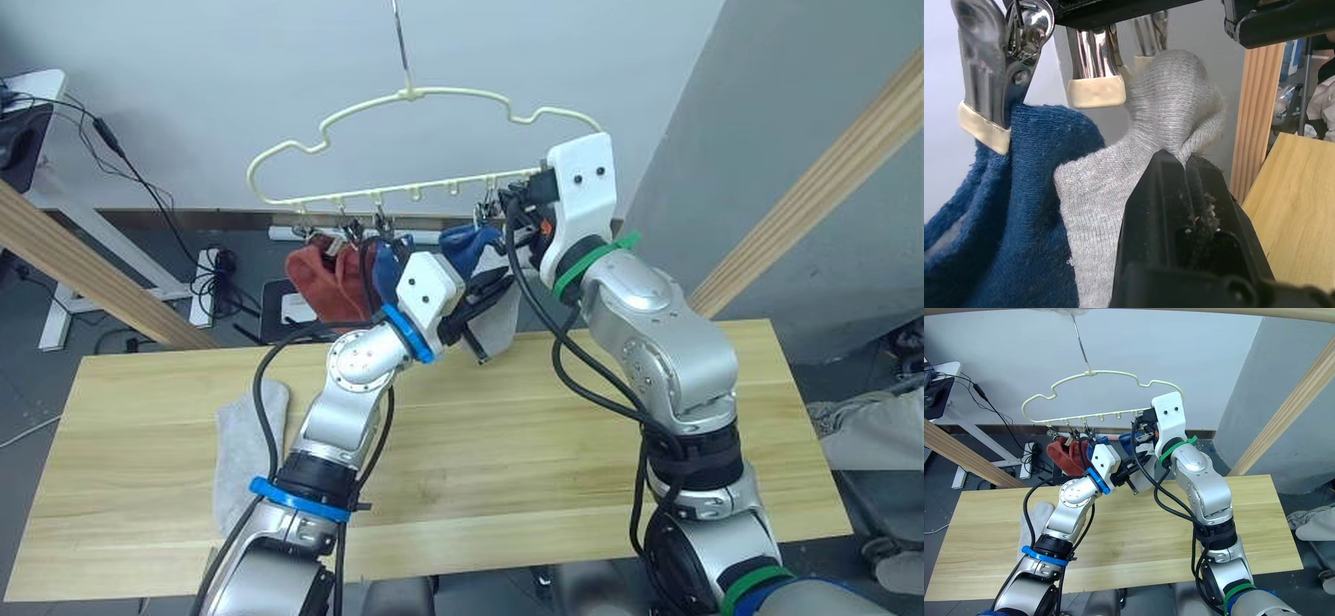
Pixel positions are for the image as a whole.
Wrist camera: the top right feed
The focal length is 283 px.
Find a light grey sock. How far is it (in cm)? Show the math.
Position in the image: (1160, 118)
Edges: (1072, 255), (1198, 58)
Size in pixels = √((1198 - 1072)² + (255 - 58)²) = 234 px
Real size ≈ 8.2 cm
Depth = focal length · real size / size in pixels = 283 · 8.2 / 234 = 9.9 cm
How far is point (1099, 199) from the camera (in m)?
0.101
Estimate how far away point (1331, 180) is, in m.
0.352
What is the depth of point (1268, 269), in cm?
6.3
